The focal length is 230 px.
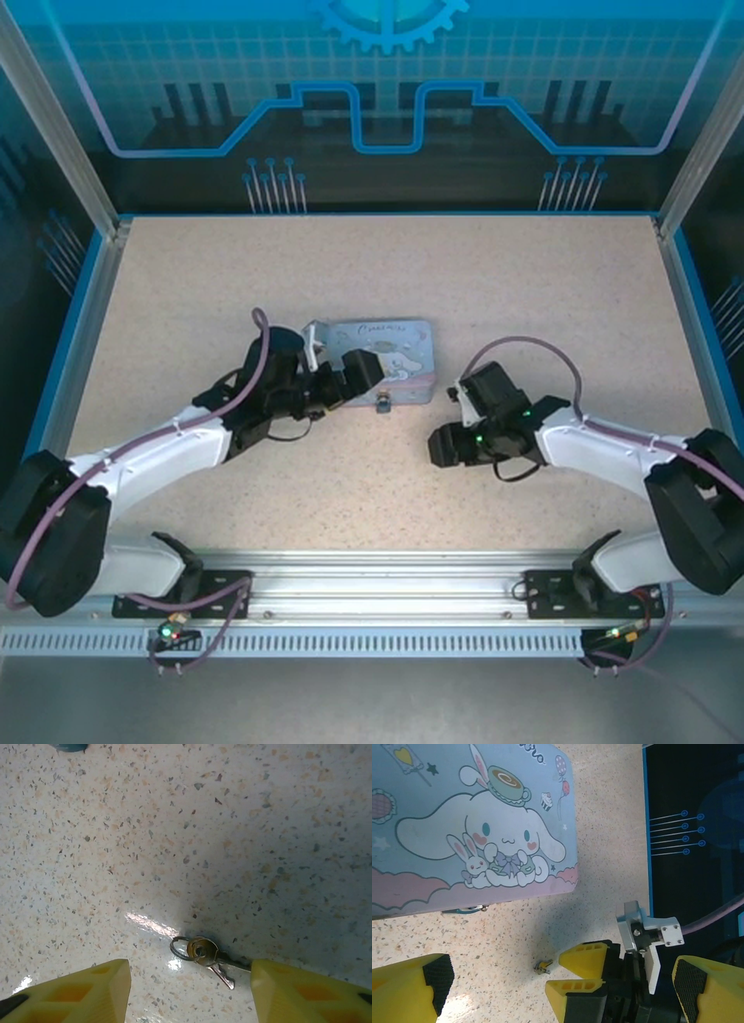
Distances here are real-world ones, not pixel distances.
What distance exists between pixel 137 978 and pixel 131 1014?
25 millimetres

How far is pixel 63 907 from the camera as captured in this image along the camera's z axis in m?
0.144

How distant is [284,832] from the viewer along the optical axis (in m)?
0.093

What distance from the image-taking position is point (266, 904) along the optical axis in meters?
0.099

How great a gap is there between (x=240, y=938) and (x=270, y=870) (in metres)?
0.034

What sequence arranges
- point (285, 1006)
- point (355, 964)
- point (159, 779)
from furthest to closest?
point (159, 779)
point (355, 964)
point (285, 1006)

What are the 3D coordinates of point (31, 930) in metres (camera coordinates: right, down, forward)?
(-0.110, 0.032, 0.159)

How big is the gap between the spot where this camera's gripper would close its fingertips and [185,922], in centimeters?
2.7

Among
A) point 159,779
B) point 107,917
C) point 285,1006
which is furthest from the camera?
point 107,917

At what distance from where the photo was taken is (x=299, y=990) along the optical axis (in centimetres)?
7.1

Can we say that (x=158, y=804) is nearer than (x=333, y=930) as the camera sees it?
No

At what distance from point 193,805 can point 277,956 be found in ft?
0.256

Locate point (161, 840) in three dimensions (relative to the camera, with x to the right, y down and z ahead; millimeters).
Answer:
(-12, -23, 114)

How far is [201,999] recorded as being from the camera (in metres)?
0.116

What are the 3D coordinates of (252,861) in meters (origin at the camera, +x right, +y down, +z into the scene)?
(0.029, -0.011, 0.099)

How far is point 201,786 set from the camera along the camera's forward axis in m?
0.103

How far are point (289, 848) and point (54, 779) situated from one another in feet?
0.449

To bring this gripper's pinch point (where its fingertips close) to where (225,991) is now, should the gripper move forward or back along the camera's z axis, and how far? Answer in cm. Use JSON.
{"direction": "forward", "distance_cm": 1.8}

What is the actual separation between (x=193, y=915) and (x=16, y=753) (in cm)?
15.3

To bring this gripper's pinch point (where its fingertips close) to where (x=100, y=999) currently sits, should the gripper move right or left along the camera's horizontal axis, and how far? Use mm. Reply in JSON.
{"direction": "left", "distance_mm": 26}

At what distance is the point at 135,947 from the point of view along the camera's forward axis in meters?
0.127

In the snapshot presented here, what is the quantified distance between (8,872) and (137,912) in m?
0.108

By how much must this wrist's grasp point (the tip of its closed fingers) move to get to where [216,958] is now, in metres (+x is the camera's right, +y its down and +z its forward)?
(0.012, 0.000, 0.015)

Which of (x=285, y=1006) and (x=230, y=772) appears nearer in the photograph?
(x=285, y=1006)

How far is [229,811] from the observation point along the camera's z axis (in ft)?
0.328

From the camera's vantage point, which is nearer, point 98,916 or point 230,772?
point 230,772

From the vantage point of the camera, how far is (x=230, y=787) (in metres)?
0.099
